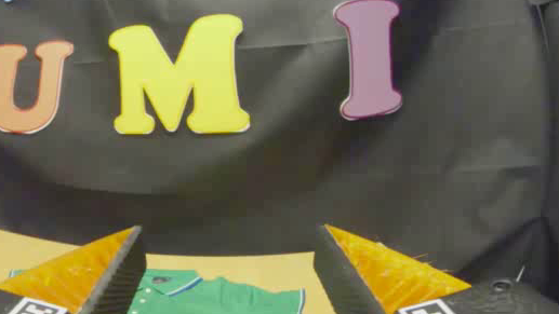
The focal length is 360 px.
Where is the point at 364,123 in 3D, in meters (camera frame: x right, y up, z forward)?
(0.195, 0.080, 0.771)

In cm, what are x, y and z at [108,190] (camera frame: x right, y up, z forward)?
(-42.6, -11.6, 80.8)

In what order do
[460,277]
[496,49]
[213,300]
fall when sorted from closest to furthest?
[213,300] → [496,49] → [460,277]

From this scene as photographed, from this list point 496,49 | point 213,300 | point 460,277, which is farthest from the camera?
point 460,277

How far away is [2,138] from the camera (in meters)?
0.772

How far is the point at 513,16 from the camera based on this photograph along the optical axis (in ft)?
2.139

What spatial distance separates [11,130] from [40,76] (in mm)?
205

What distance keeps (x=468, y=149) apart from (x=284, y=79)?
47.6 centimetres

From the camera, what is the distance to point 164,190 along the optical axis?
812mm

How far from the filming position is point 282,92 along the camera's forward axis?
2.479 feet

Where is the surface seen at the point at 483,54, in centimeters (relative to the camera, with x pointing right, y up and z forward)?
(49.7, 23.8, 68.8)

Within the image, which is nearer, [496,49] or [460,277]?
[496,49]

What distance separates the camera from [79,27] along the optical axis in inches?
29.84

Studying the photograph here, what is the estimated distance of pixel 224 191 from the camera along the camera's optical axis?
82.2 cm

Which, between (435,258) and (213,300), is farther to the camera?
(435,258)

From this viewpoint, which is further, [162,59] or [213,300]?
[162,59]

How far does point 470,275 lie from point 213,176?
0.725m

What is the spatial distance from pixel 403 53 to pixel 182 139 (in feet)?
1.843

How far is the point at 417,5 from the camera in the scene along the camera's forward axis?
0.698 m

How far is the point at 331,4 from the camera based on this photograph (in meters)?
0.716

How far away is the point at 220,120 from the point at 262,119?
0.317 ft

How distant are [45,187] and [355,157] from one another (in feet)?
2.682

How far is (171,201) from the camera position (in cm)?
82.3
